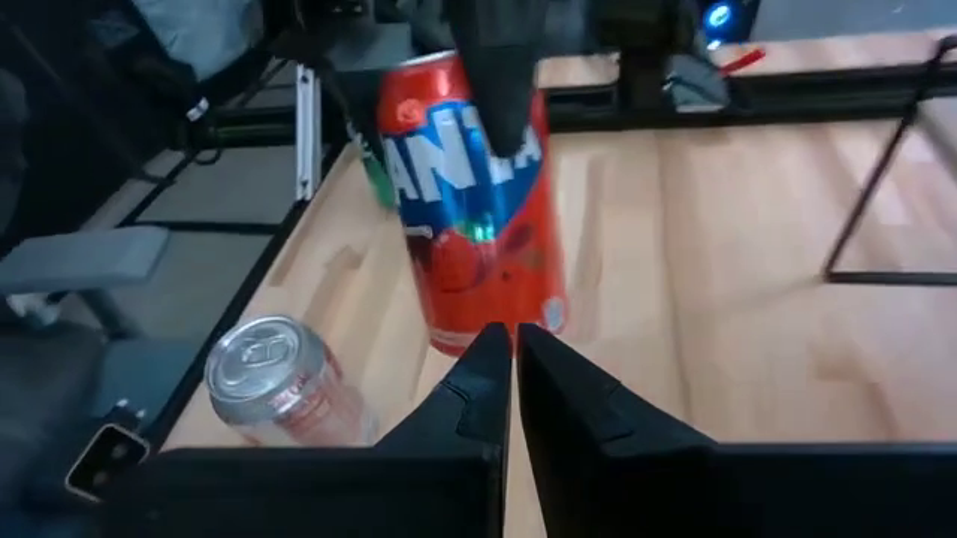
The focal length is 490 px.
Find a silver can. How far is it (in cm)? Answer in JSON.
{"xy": [280, 395], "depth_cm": 24.2}
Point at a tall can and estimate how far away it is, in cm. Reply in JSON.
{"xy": [476, 203], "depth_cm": 17.3}
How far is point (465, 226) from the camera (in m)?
0.176
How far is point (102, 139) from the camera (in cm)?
231.7
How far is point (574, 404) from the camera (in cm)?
6.9
